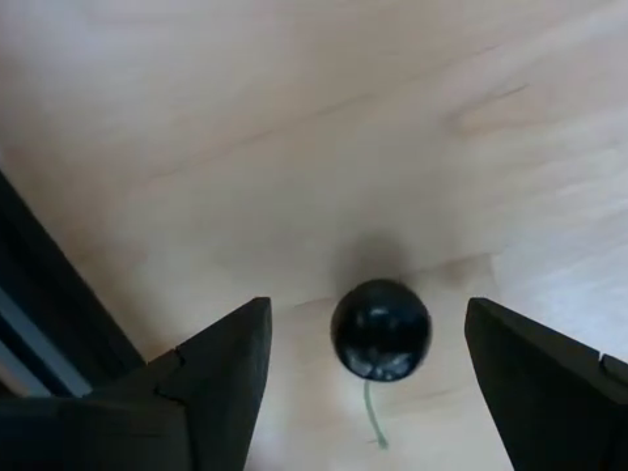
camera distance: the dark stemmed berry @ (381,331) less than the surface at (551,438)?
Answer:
No
